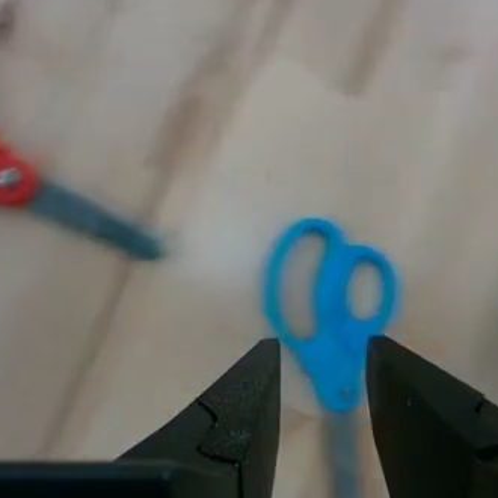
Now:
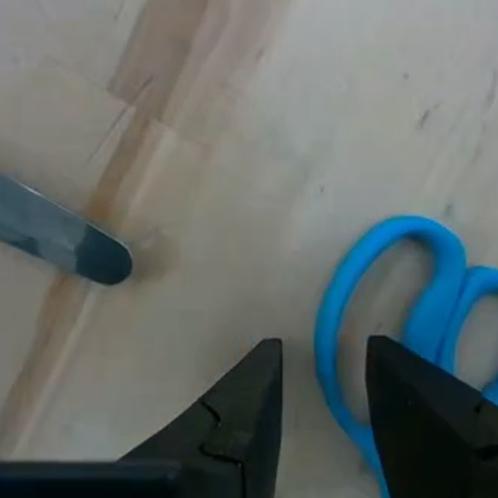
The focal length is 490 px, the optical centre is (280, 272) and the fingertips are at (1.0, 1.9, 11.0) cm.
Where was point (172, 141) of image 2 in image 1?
[180, 183]
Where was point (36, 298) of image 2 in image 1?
[109, 271]
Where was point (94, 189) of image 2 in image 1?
[141, 209]
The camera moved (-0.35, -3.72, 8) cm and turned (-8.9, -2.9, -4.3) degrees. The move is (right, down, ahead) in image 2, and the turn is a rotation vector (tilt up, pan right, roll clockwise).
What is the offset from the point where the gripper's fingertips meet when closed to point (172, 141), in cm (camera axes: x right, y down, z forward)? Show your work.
In image 1: (180, 183)
Lens distortion: small
With the camera's turn undone = (180, 183) rotated by (8.9, 2.9, 4.3) degrees = (212, 96)
Disparity in y = 96 − 141 = -45 px
Pixels from centre = 96 − 272 = -176 px
Depth = (focal length × move down − pixels from centre × move ahead) / disparity = (490 × (-3.72) − (-176) × 8) / (-45) = (-1822.8 − (-1408)) / (-45) = -414.8 / (-45) = 9.2 cm
Right of the camera = (x − centre x) × depth / focal length = (172 − 280) × 9.2 / 490 = -2.0 cm
Down from the camera = (y − centre y) × depth / focal length = (141 − 272) × 9.2 / 490 = -2.5 cm
From the fingertips = (right, down, depth) − fingertips = (-2.0, -2.5, 9.2) − (1.0, 1.9, 11.0) = (-3.0, -4.4, -1.8) cm
If I closed now, would that point be between the fingertips? no
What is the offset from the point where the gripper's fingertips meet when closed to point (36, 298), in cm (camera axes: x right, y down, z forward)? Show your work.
In image 1: (109, 271)
Lens distortion: small
With the camera's turn undone = (109, 271) rotated by (8.9, 2.9, 4.3) degrees = (138, 183)
Disparity in y = 183 − 298 = -115 px
Pixels from centre = 183 − 272 = -89 px
Depth = (focal length × move down − pixels from centre × move ahead) / disparity = (490 × (-3.72) − (-89) × 8) / (-115) = (-1822.8 − (-712)) / (-115) = -1110.8 / (-115) = 9.7 cm
Right of the camera = (x − centre x) × depth / focal length = (36 − 280) × 9.7 / 490 = -4.8 cm
Down from the camera = (y − centre y) × depth / focal length = (298 − 272) × 9.7 / 490 = 0.5 cm
From the fingertips = (right, down, depth) − fingertips = (-4.8, 0.5, 9.7) − (1.0, 1.9, 11.0) = (-5.8, -1.4, -1.3) cm
If I closed now, would that point be between the fingertips? no
